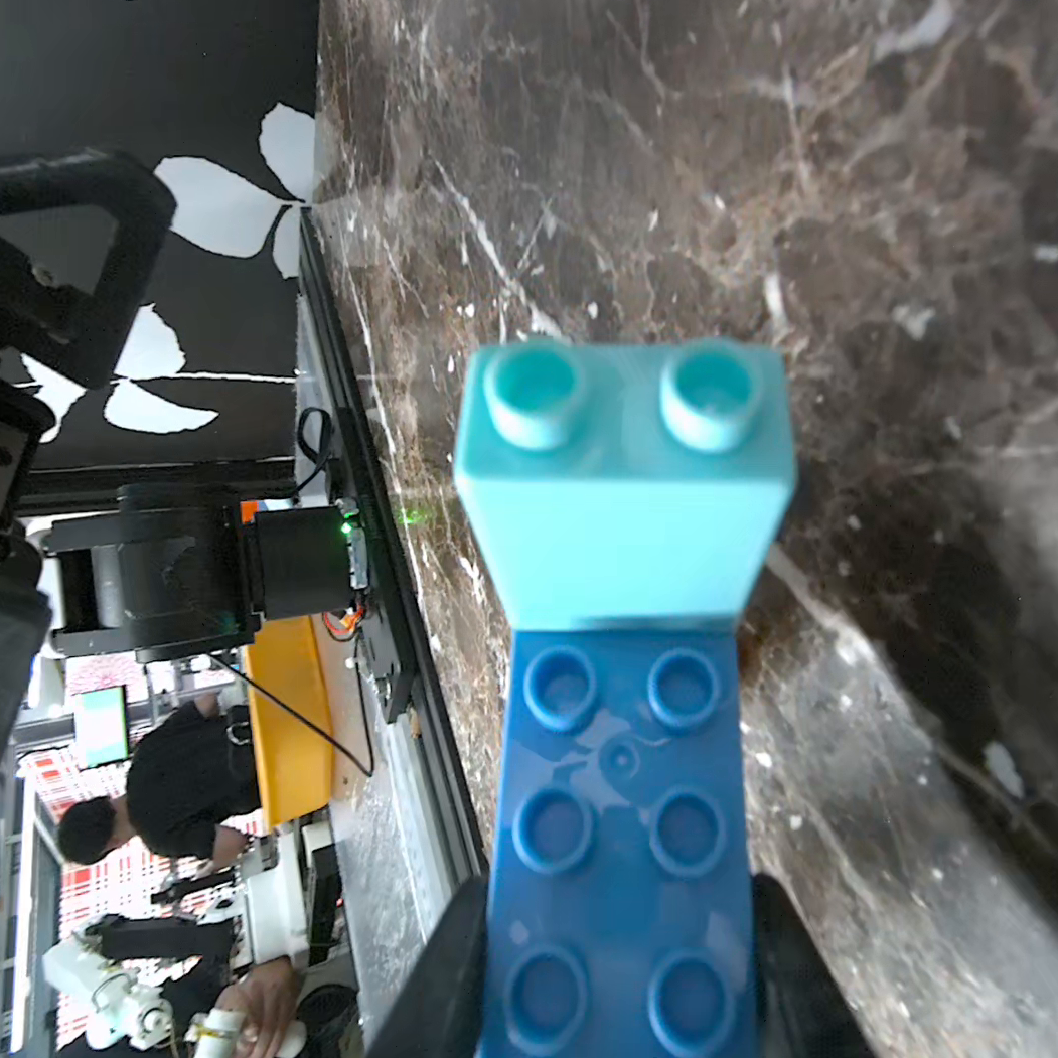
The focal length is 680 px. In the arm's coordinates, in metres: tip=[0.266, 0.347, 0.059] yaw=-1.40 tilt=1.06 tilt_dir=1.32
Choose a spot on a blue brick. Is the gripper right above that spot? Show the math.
Blue brick: at (617, 844)
Going straight down, the gripper lands at: (840, 817)
Error right in the picture ~ 0.011 m (measured parallel to the ground, though from here the point appears left of the landing spot)
Error up in the picture ~ 0.015 m (measured parallel to the ground, though from here the point appears below the landing spot)
Picture right, in the arm's axes = (cos(yaw), sin(yaw)) = (cos(-1.40), sin(-1.40)) = (0.170, -0.985)
Picture up, in the arm's axes = (-sin(yaw), cos(yaw)) = (0.985, 0.170)
Move = error right * picture right + error up * picture up = 0.011 * (0.170, -0.985) + 0.015 * (0.985, 0.170) = (0.017, -0.008) m
Goal = tip + move = (0.266, 0.347) + (0.017, -0.008) = (0.283, 0.339) m
Distance to move = sqrt(0.017**2 + (-0.008)**2) = 0.019 m
Lined up (within 0.02 m)? 0.019 < 0.02, so yes
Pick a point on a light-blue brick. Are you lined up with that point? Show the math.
Light-blue brick: at (624, 487)
Going straight down, the gripper lands at: (840, 817)
Error right in the picture ~ 0.024 m (measured parallel to the ground, though from here the point appears left of the landing spot)
Error up in the picture ~ 0.057 m
Picture right, in the arm's axes = (cos(yaw), sin(yaw)) = (cos(-1.40), sin(-1.40)) = (0.170, -0.985)
Picture up, in the arm's axes = (-sin(yaw), cos(yaw)) = (0.985, 0.170)
Move = error right * picture right + error up * picture up = 0.024 * (0.170, -0.985) + 0.057 * (0.985, 0.170) = (0.060, -0.014) m
Goal = tip + move = (0.266, 0.347) + (0.060, -0.014) = (0.326, 0.333) m
Distance to move = sqrt(0.060**2 + (-0.014)**2) = 0.062 m
Lined up (within 0.02 m)? 0.062 >= 0.02, so no
